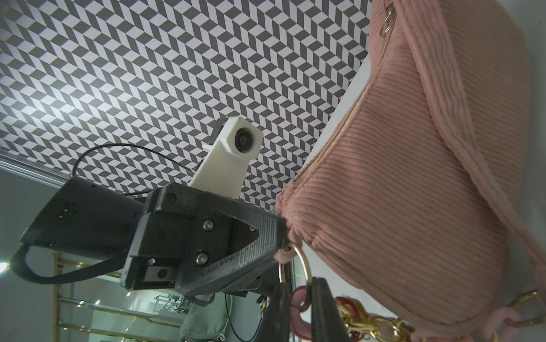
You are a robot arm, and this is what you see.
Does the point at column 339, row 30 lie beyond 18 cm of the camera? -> Yes.
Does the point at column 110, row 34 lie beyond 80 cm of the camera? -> No.
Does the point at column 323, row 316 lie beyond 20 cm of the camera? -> No.
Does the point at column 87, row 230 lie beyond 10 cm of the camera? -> Yes.
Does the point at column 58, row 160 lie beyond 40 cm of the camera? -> Yes.
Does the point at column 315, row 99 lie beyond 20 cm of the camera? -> Yes.
